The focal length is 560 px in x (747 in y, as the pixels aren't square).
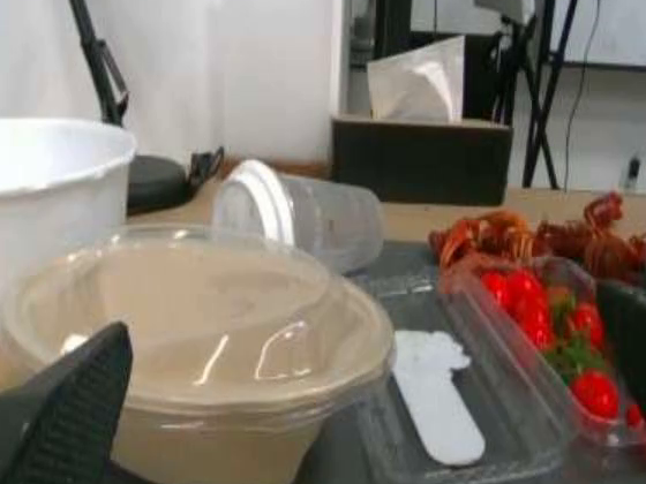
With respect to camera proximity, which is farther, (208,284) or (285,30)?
(285,30)

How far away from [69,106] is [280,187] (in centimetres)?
56.1

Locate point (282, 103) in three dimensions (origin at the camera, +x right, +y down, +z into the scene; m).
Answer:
(-0.057, -0.143, 0.779)

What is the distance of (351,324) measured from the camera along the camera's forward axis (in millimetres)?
288

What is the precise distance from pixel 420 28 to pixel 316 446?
2379 mm

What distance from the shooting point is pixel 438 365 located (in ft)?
1.23

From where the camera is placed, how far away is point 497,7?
1402 millimetres

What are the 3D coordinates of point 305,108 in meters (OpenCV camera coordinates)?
(-0.026, -0.137, 0.779)

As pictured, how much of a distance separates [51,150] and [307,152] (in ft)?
1.16

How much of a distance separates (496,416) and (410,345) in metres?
0.08

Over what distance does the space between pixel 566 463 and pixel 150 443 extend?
0.719 ft

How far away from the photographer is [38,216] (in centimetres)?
37.5

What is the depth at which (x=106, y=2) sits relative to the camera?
80.0 centimetres

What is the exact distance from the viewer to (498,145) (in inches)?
27.84

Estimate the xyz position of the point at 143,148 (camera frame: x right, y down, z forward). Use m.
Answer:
(-0.272, -0.106, 0.847)

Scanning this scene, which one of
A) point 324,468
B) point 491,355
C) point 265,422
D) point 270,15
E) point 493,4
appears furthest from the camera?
point 493,4

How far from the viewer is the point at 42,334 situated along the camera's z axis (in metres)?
0.27

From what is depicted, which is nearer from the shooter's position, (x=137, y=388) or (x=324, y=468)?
(x=137, y=388)

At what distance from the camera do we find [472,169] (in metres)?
0.71

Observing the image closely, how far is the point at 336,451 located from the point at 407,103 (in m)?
0.47

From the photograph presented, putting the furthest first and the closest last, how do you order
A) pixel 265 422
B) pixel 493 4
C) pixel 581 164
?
pixel 581 164 > pixel 493 4 > pixel 265 422

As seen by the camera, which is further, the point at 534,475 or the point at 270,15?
the point at 270,15

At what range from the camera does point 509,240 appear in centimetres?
52.2
